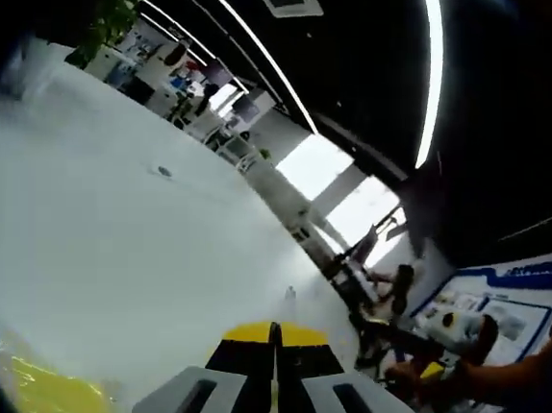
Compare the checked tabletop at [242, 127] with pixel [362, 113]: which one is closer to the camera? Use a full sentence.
I'd need a view that shows the checked tabletop, and this one doesn't.
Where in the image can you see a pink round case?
This image doesn't seem to have a pink round case in it.
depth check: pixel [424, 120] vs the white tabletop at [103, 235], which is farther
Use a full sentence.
Comparing pixel [424, 120] with the white tabletop at [103, 235], the object at greater depth is pixel [424, 120].
